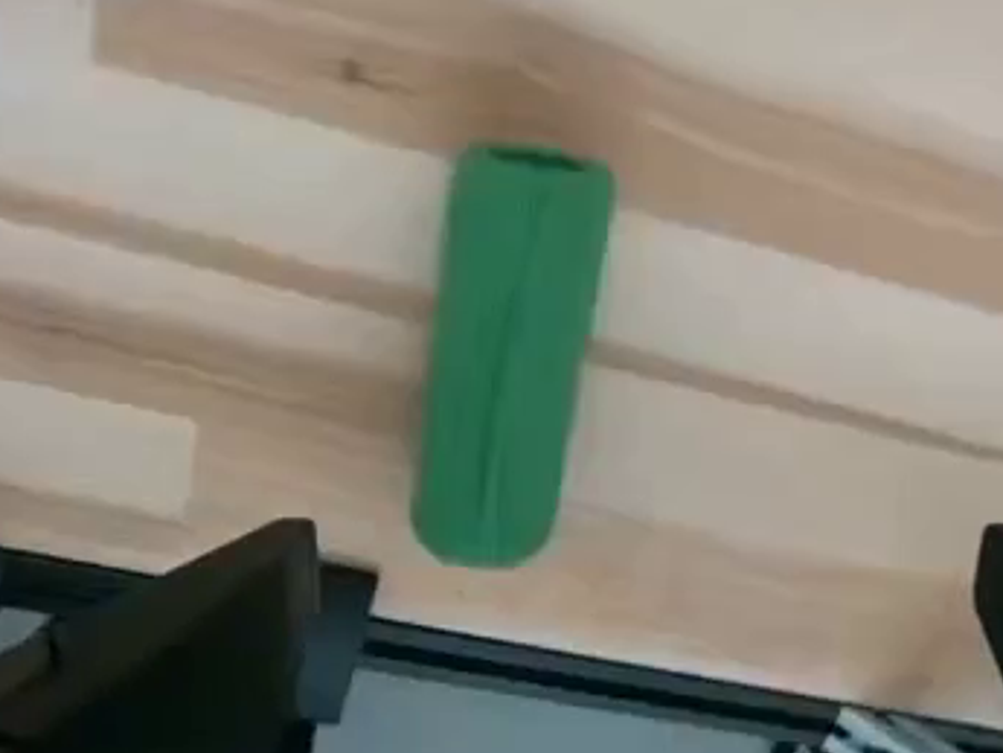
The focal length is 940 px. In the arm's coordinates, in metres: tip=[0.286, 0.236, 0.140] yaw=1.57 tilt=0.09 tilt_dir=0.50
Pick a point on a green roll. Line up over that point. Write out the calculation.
Green roll: pixel (533, 193)
Spot straight below the gripper: (586, 261)
Gap right in the image ~ -0.012 m
Gap up in the image ~ 0.015 m
Image right, in the arm's axes = (cos(yaw), sin(yaw)) = (cos(1.57), sin(1.57)) = (0.001, 1.000)
Image up, in the arm's axes = (-sin(yaw), cos(yaw)) = (-1.000, 0.001)
Move = gap right * image right + gap up * image up = -0.012 * (0.001, 1.000) + 0.015 * (-1.000, 0.001) = (-0.015, -0.012) m
Goal = tip + move = (0.286, 0.236) + (-0.015, -0.012) = (0.271, 0.224) m
Length of the move = sqrt((-0.015)**2 + (-0.012)**2) = 0.019 m
Lined up before moving (within 0.02 m)? 0.019 < 0.02, so yes
